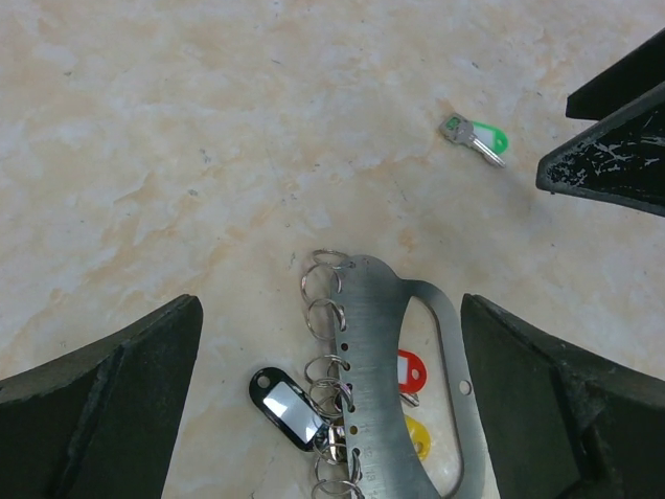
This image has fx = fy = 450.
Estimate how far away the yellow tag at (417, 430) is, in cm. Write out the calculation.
Actual size ≈ 2.0 cm
Opposite edges: (412, 417), (428, 455)
Size in pixels = √((428 - 412)² + (455 - 417)²) = 41 px
Distance = focal length · actual size / size in pixels = 450 · 2.0 / 41 = 22.0 cm
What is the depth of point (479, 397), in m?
0.132
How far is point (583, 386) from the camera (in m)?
0.078
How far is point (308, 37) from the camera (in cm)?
32.6
